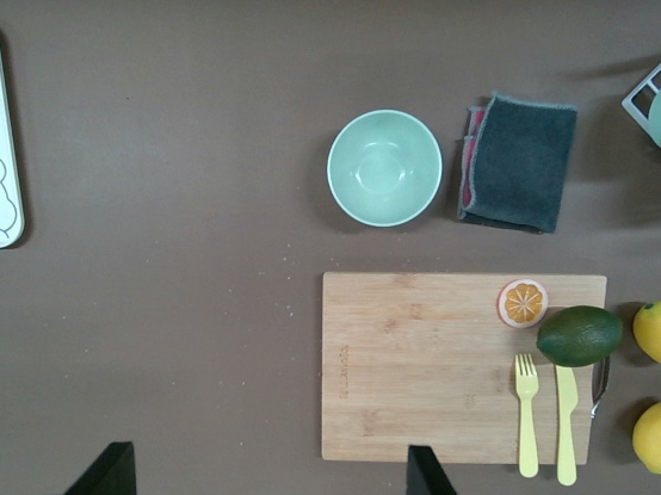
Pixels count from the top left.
Aligning the claw with the green bowl at (383,164) in the gripper's own frame takes 4 inches to the right and 6 inches up.
With respect to the fingers, the wooden cutting board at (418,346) is located on the right.
Depth-wise, along the approach, the green bowl at (383,164) lies in front of the fingers by 15 inches.
The axial distance from the jaws to the wooden cutting board is 15 inches.
